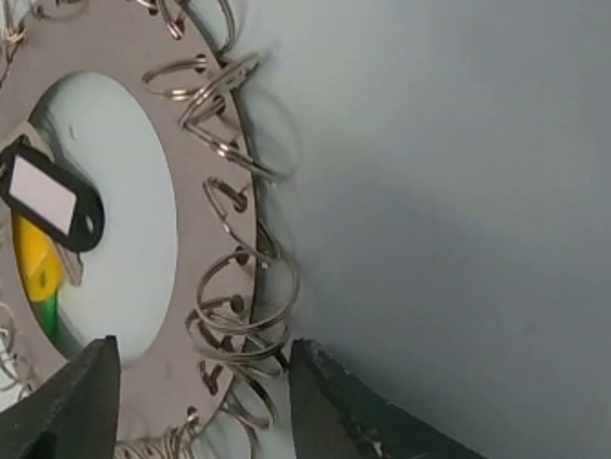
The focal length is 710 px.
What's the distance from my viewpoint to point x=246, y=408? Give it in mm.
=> 176 mm
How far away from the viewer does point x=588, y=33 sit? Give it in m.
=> 0.118 m
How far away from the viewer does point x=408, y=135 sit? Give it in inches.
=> 5.6 in
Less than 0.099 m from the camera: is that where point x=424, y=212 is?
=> No
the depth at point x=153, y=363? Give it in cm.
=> 20.4 cm
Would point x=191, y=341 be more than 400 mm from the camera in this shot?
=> No
